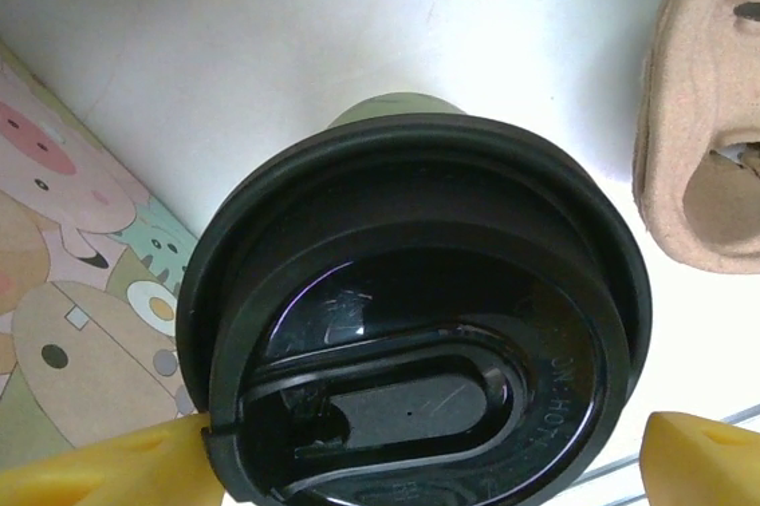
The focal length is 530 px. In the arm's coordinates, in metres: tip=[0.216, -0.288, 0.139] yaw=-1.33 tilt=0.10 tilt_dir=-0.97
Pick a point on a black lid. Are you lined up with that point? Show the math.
Black lid: pixel (410, 339)
Spot straight below the gripper: (433, 440)
Error right in the picture ≈ -0.003 m
Error up in the picture ≈ 0.024 m
Picture right, in the arm's axes = (cos(yaw), sin(yaw)) = (cos(-1.33), sin(-1.33)) = (0.238, -0.971)
Picture up, in the arm's axes = (-sin(yaw), cos(yaw)) = (0.971, 0.238)
Move = error right × picture right + error up × picture up = -0.003 × (0.238, -0.971) + 0.024 × (0.971, 0.238) = (0.023, 0.009) m
Target = tip + move = (0.216, -0.288) + (0.023, 0.009) = (0.239, -0.279) m
Length of the move = √(0.023² + 0.009²) = 0.025 m
Lined up (within 0.02 m)? 0.025 ≥ 0.02, so no
